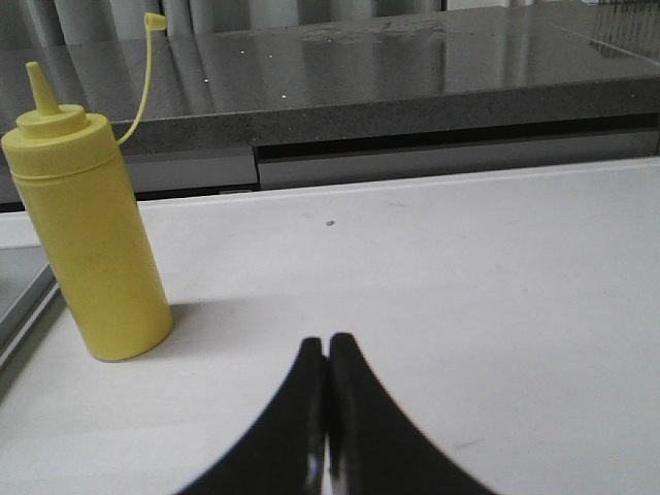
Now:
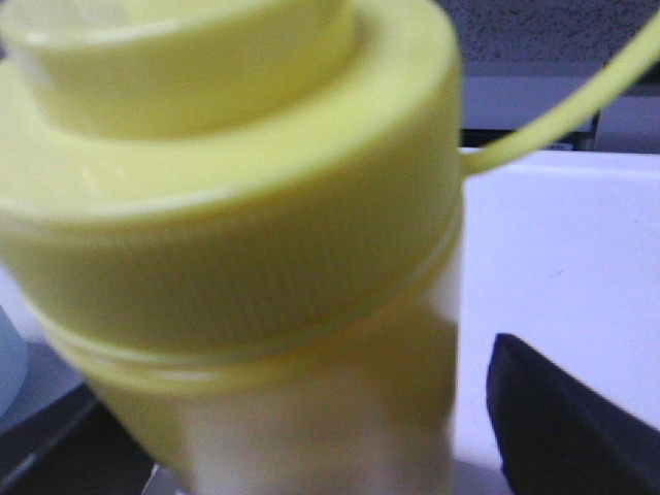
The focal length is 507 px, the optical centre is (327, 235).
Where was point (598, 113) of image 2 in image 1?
[259, 173]
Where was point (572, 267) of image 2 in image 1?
[240, 233]
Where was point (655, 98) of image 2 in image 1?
[280, 163]
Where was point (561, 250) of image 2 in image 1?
[237, 228]
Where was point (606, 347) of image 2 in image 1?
[248, 255]
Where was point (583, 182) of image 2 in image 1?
[252, 203]
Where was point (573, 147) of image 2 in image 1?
[253, 191]
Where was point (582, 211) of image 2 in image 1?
[249, 214]
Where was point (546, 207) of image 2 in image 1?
[234, 214]
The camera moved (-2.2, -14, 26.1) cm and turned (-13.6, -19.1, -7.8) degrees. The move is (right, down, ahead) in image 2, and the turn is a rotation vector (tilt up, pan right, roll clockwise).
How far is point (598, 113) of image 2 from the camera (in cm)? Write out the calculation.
Same point in image 1: (259, 173)
Lens distortion: small
Corrected for the turn = (259, 173) rotated by (13.6, 19.1, 7.8) degrees = (450, 45)
Shift in x = 450 - 598 = -148 px
Pixels from centre = 450 - 327 = 123 px
Depth = (focal length × move right - pixels from centre × move ahead) / shift = (507 × (-2.2) - 123 × 26.1) / (-148) = (-1115.4 - 3210.3) / (-148) = -4325.7 / (-148) = 29.2 cm
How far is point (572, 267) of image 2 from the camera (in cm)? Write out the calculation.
Same point in image 1: (240, 233)
Lens distortion: small
Corrected for the turn = (240, 233) rotated by (13.6, 19.1, 7.8) degrees = (420, 109)
Shift in y = 109 - 267 = -158 px
Pixels from centre = 109 - 235 = -126 px
Depth = (focal length × move down - pixels from centre × move ahead) / shift = (507 × (-14) - (-126) × 26.1) / (-158) = (-7098 - (-3288.6)) / (-158) = -3809.4 / (-158) = 24.1 cm
